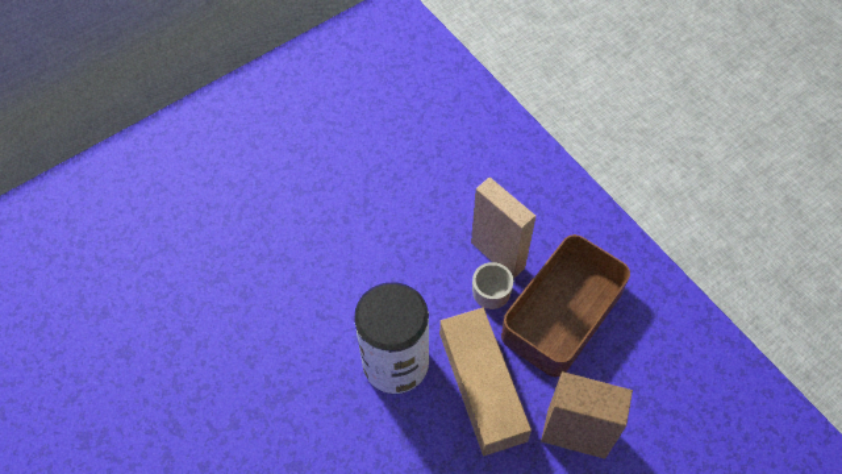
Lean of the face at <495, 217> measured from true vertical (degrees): 0
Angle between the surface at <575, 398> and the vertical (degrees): 90
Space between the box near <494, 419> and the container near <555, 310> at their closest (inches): 0.5
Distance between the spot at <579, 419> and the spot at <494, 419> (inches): 3.5
